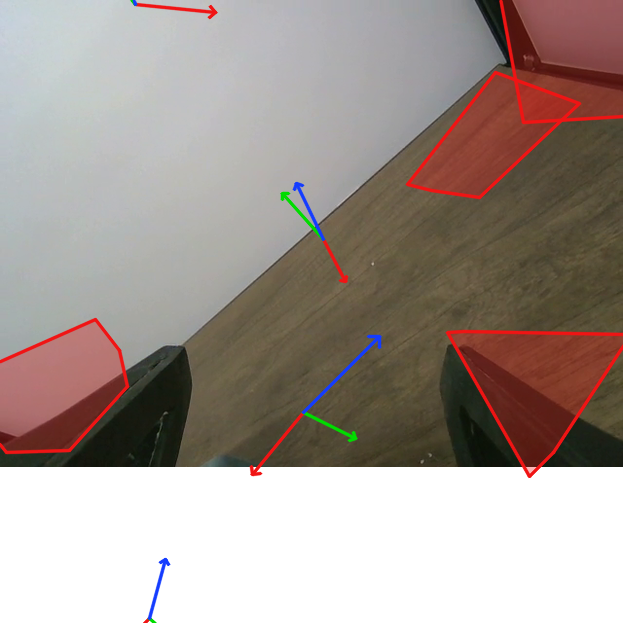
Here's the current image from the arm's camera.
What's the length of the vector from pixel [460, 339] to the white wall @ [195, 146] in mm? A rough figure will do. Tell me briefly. Roughly 437mm.
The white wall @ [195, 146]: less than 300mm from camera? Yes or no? no
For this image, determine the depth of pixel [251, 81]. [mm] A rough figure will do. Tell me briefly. 525mm or so.
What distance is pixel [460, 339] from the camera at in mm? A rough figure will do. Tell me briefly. Estimated at 323mm.
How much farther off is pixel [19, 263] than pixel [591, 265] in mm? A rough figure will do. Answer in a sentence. The gap is 318mm.
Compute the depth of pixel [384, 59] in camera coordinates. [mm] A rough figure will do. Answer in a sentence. The depth is 538mm.
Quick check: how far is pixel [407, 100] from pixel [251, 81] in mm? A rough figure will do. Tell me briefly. Best guess: 234mm.
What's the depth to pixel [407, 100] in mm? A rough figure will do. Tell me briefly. Estimated at 573mm.
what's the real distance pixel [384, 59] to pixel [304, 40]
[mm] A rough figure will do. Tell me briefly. Around 118mm, point to point.
